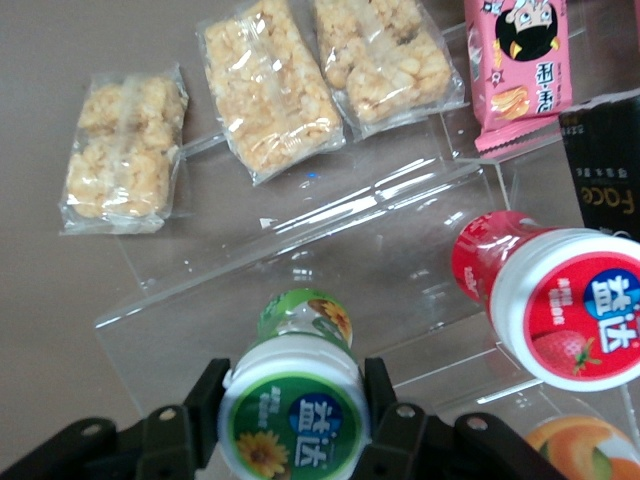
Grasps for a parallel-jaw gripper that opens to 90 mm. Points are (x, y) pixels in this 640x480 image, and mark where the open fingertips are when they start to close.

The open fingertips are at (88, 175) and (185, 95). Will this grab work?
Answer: No

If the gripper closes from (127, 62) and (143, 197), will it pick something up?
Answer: No

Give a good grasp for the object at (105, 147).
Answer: [[73, 131], [196, 151]]

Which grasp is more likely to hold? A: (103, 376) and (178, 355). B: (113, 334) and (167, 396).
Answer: A

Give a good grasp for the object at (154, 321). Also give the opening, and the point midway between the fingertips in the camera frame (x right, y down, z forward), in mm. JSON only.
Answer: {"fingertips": [[91, 338], [172, 301]], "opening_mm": 61, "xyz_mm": [-124, 51, 246]}

